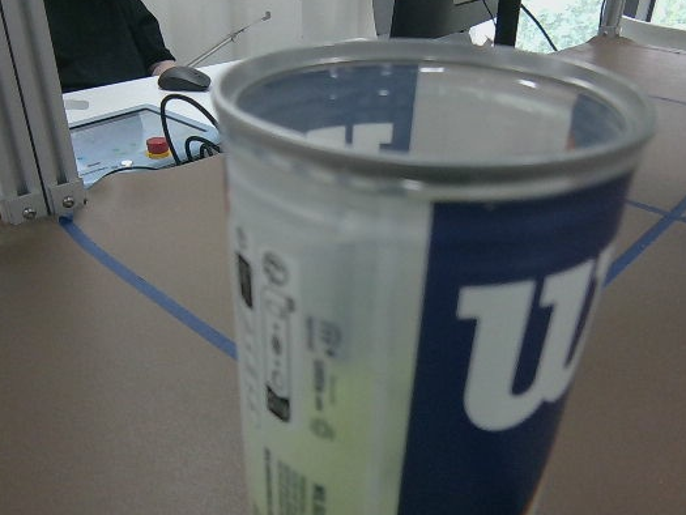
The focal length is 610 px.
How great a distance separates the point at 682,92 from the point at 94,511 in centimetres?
96.5

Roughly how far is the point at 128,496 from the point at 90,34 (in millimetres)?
1367

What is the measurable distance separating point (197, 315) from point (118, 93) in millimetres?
905

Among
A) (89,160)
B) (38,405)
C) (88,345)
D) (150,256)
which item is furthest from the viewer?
(89,160)

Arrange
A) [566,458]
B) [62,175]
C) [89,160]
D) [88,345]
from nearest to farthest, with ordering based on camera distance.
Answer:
[566,458] → [88,345] → [62,175] → [89,160]

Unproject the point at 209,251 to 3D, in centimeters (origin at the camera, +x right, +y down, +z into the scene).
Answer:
(-10.4, -0.5, 47.3)

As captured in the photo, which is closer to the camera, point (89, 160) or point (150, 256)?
point (150, 256)

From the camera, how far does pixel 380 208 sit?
0.145 metres

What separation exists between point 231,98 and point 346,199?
0.061 meters

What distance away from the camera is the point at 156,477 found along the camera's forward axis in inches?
11.45

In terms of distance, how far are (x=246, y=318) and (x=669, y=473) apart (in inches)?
9.74

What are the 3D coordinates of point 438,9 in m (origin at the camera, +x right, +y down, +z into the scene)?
(0.165, -0.430, 1.050)

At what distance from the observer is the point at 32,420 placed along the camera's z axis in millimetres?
321

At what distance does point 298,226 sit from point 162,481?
0.642ft

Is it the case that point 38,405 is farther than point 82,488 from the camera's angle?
Yes

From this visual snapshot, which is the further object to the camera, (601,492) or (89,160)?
(89,160)

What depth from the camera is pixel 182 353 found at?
36.9 centimetres

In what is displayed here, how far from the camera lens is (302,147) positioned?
150 millimetres

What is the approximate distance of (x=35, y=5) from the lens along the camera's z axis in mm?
444

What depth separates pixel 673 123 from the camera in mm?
782

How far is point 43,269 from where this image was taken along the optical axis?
445 mm

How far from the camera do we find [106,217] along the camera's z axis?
1.697 feet

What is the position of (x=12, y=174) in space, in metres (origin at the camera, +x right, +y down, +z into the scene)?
(-0.260, -0.065, 0.478)
